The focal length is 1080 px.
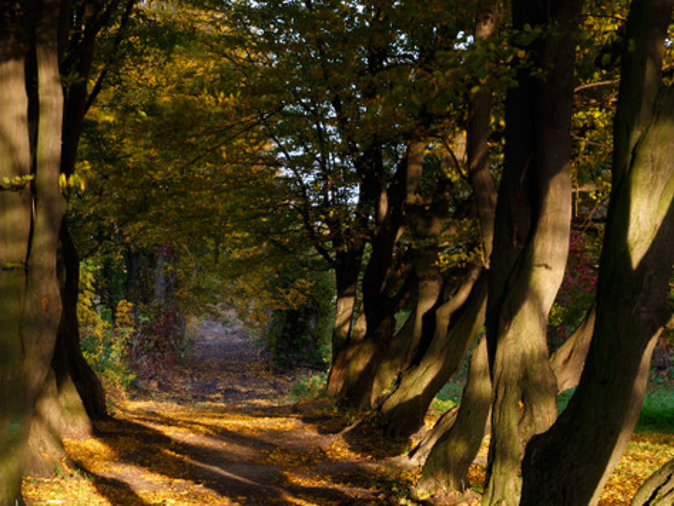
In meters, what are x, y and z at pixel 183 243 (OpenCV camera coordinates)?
(-3.92, -0.25, 27.45)

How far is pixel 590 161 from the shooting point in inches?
666

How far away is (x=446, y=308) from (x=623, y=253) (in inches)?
416

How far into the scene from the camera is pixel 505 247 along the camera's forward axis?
10585 millimetres

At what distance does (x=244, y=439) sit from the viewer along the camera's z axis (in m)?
19.3

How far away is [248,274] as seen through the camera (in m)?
30.6

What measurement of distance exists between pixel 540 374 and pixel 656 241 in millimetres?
2925

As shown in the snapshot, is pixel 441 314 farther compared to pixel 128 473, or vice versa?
pixel 441 314

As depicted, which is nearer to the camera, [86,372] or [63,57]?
[63,57]

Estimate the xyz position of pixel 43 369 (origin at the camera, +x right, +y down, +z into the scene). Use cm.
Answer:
(-316, 126, 1146)

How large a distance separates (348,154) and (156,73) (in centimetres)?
481

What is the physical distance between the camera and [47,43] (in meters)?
11.8

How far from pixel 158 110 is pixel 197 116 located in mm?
722

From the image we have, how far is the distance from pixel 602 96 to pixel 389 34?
383 centimetres

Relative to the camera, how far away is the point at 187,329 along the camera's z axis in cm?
4577

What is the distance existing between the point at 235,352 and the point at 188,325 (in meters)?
3.53

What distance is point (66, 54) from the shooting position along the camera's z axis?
16.3 m

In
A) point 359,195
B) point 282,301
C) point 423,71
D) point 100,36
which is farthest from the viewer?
point 282,301

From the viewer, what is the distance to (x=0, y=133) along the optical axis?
36.9 feet

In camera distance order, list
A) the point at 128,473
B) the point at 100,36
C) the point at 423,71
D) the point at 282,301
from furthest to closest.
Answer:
the point at 282,301, the point at 100,36, the point at 128,473, the point at 423,71

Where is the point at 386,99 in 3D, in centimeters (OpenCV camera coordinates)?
(48, -149, 1069)

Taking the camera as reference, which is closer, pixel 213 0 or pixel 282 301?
pixel 213 0

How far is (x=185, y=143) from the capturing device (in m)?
20.5
